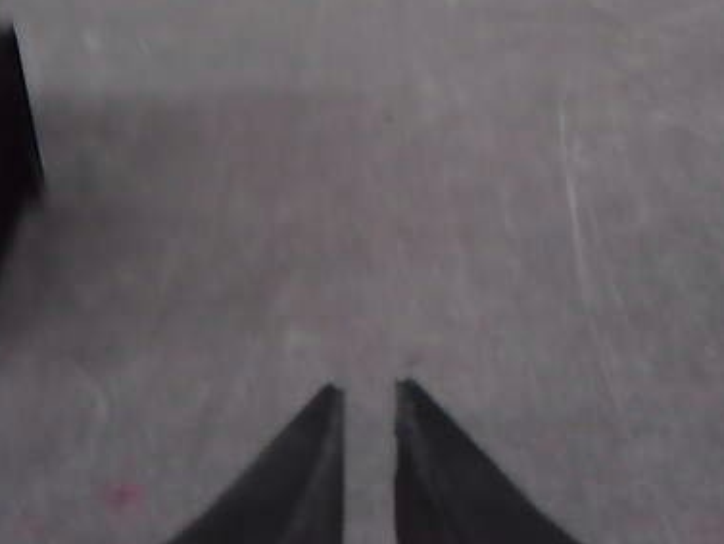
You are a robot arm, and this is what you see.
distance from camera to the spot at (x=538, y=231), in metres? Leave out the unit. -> 0.375
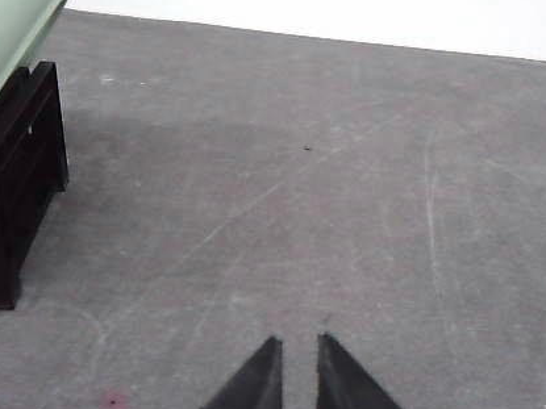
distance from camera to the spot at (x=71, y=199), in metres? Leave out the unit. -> 0.370
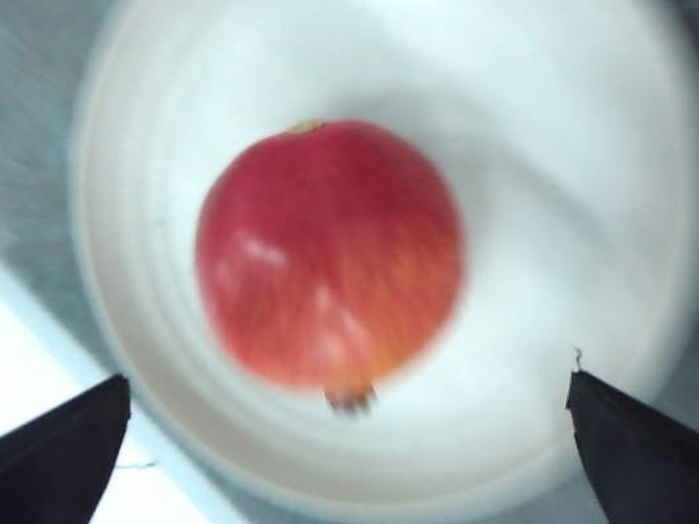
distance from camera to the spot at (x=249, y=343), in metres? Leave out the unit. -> 0.138
